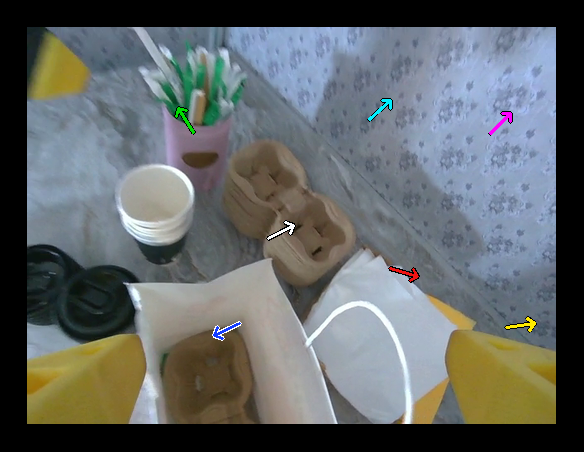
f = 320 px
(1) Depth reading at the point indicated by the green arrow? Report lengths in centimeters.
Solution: 44.4 centimetres
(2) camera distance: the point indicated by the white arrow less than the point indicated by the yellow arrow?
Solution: yes
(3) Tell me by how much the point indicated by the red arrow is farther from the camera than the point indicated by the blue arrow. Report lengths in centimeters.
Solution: 20.5 centimetres
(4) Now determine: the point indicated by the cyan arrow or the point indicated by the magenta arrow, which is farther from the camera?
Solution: the point indicated by the cyan arrow
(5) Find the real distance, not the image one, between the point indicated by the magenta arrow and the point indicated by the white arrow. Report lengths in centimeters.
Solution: 37.1 centimetres
